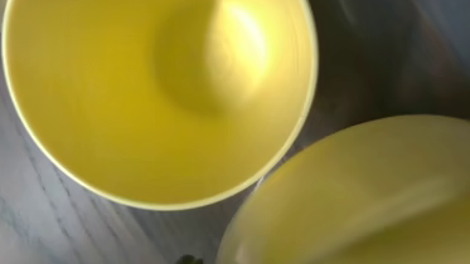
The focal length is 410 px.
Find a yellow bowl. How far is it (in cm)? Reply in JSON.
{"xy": [160, 48], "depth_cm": 17.4}
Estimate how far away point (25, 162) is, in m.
0.196
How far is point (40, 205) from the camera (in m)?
0.198
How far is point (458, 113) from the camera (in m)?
0.174
